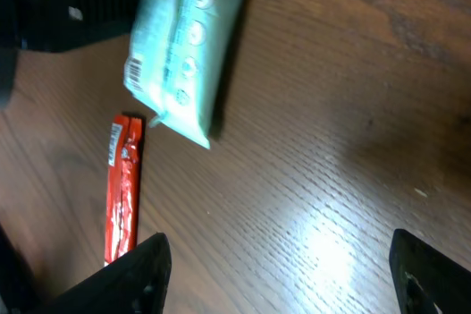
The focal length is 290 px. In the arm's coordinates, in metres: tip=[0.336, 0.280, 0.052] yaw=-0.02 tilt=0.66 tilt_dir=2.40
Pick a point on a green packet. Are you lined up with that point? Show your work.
Green packet: at (185, 20)
Spot straight below the gripper: (336, 220)
Gap right in the picture ~ -0.076 m
Gap up in the picture ~ 0.107 m
Picture right, in the arm's axes = (cos(yaw), sin(yaw)) = (cos(-0.02), sin(-0.02)) = (1.000, -0.020)
Picture up, in the arm's axes = (-sin(yaw), cos(yaw)) = (0.020, 1.000)
Move = gap right * picture right + gap up * picture up = -0.076 * (1.000, -0.020) + 0.107 * (0.020, 1.000) = (-0.074, 0.109) m
New position = tip + move = (0.336, 0.280) + (-0.074, 0.109) = (0.262, 0.389) m
Distance to move = sqrt((-0.074)**2 + 0.109**2) = 0.132 m
Lined up (within 0.02 m)? 0.132 >= 0.02, so no
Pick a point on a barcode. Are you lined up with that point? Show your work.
Barcode: at (133, 67)
Spot straight below the gripper: (336, 220)
Gap right in the picture ~ -0.128 m
Gap up in the picture ~ 0.089 m
Picture right, in the arm's axes = (cos(yaw), sin(yaw)) = (cos(-0.02), sin(-0.02)) = (1.000, -0.020)
Picture up, in the arm's axes = (-sin(yaw), cos(yaw)) = (0.020, 1.000)
Move = gap right * picture right + gap up * picture up = -0.128 * (1.000, -0.020) + 0.089 * (0.020, 1.000) = (-0.126, 0.092) m
New position = tip + move = (0.336, 0.280) + (-0.126, 0.092) = (0.210, 0.372) m
Distance to move = sqrt((-0.126)**2 + 0.092**2) = 0.156 m
Lined up (within 0.02 m)? 0.156 >= 0.02, so no
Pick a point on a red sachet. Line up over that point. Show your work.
Red sachet: at (123, 158)
Spot straight below the gripper: (336, 220)
Gap right in the picture ~ -0.167 m
Gap up in the picture ~ 0.029 m
Picture right, in the arm's axes = (cos(yaw), sin(yaw)) = (cos(-0.02), sin(-0.02)) = (1.000, -0.020)
Picture up, in the arm's axes = (-sin(yaw), cos(yaw)) = (0.020, 1.000)
Move = gap right * picture right + gap up * picture up = -0.167 * (1.000, -0.020) + 0.029 * (0.020, 1.000) = (-0.166, 0.032) m
New position = tip + move = (0.336, 0.280) + (-0.166, 0.032) = (0.170, 0.312) m
Distance to move = sqrt((-0.166)**2 + 0.032**2) = 0.169 m
Lined up before moving (within 0.02 m)? 0.169 >= 0.02, so no
